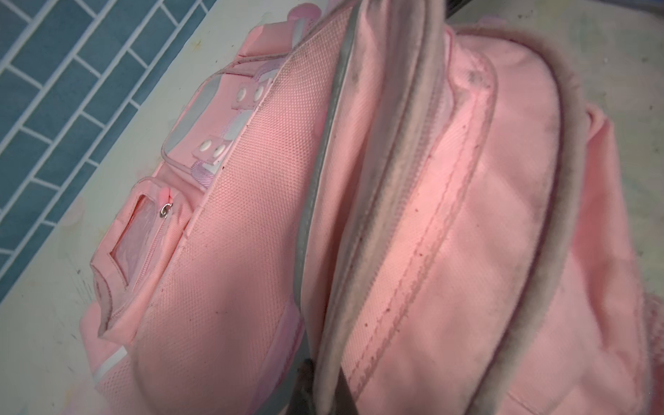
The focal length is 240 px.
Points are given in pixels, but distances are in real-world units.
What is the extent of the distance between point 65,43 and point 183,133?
0.937 ft

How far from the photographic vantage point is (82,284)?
319 millimetres

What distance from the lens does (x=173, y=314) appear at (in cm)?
14.1

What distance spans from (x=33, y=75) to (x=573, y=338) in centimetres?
61.4

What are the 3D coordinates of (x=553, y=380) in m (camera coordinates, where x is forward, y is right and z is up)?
(0.089, 0.083, -0.061)

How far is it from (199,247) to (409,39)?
0.483 feet

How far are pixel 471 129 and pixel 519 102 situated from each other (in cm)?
2.2

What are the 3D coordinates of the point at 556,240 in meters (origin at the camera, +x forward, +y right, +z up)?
(0.069, 0.061, -0.009)

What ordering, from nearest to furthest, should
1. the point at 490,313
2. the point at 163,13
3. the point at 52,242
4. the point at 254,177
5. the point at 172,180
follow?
the point at 490,313 → the point at 254,177 → the point at 172,180 → the point at 52,242 → the point at 163,13

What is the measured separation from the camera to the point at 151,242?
18.7cm

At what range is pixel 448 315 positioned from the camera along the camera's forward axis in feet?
0.254

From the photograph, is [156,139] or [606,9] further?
[156,139]

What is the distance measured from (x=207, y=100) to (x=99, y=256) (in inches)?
7.84

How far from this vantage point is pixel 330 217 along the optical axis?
83 millimetres

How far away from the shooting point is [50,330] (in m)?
0.306

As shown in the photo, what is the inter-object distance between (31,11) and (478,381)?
1.925 feet

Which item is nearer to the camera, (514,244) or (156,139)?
(514,244)

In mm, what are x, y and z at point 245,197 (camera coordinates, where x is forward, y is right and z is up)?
(147, -54, 5)

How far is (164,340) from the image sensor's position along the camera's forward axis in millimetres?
137

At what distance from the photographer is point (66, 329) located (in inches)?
11.72

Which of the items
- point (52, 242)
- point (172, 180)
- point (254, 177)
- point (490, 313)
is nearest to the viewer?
point (490, 313)

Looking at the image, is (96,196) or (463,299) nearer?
(463,299)

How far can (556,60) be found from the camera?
0.089 metres
